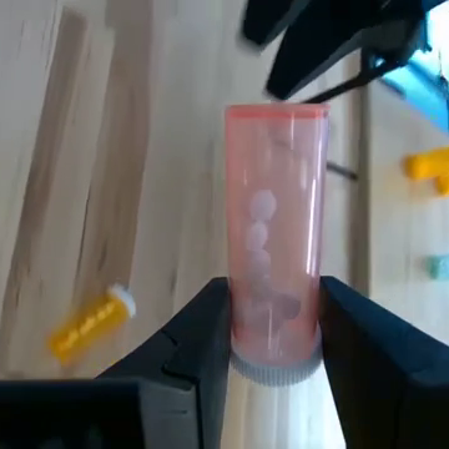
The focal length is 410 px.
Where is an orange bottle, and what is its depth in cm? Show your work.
Pixel: (91, 321)
Edges: (52, 354), (129, 293)
Size in the image = √((129 − 52)² + (354 − 293)²) = 98 px
Physical size ≈ 6.8 cm
Distance from the camera = focal length × physical size / size in the image = 410 × 6.8 / 98 = 28.4 cm
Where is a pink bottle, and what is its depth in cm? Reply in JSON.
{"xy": [276, 187], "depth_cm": 9.3}
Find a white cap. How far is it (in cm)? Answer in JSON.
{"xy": [276, 371], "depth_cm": 9.6}
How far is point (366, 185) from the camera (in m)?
0.313
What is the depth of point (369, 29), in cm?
17.6
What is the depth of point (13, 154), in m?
0.285
